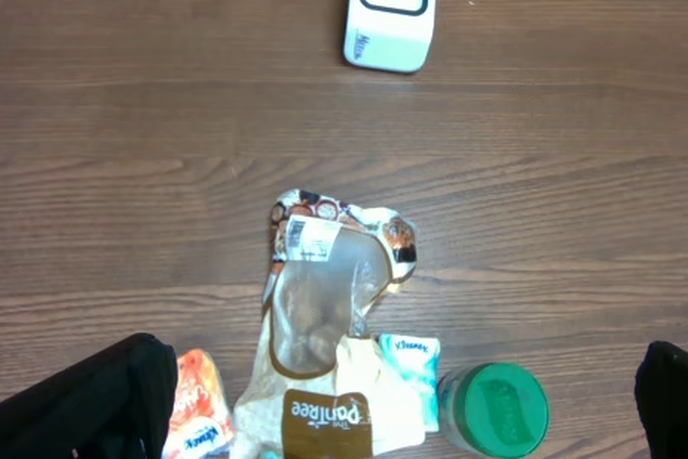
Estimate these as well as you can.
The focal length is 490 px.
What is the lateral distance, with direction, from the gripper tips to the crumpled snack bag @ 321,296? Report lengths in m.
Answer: left: 0.06 m
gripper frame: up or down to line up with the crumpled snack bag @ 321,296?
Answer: down
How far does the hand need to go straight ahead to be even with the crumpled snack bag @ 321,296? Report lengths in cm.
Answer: approximately 24 cm
